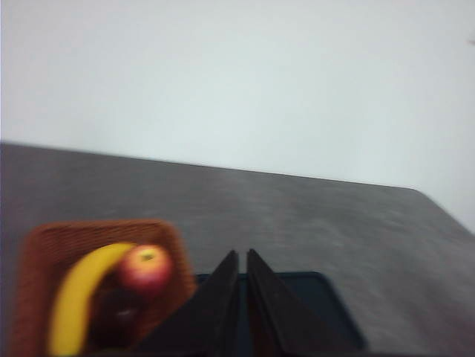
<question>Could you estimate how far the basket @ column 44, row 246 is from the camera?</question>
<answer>Estimated at 0.437m.</answer>
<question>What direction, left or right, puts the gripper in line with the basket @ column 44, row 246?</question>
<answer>Left, judging by the image.</answer>
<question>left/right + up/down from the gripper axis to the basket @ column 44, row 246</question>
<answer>You'd move 0.257m left and 0.164m down.</answer>
